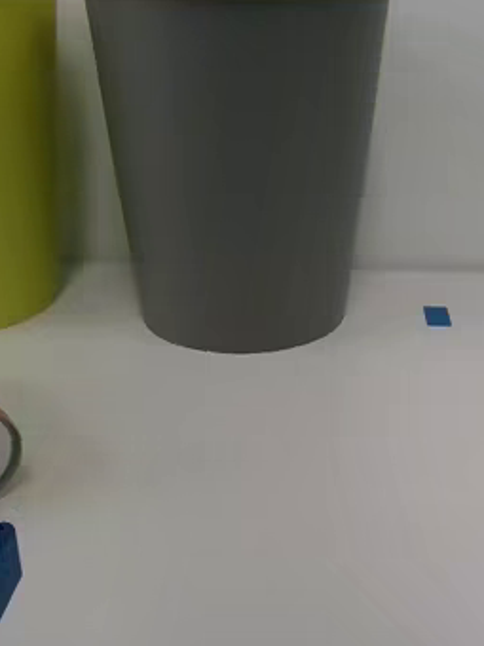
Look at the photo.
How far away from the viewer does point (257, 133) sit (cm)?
44.1 cm.
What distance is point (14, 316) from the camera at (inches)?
22.0 in.
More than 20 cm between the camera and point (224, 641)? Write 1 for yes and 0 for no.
1
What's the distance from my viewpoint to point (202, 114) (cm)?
43.6 cm.
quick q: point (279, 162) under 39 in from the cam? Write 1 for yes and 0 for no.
1
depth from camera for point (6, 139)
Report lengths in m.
0.504 m.
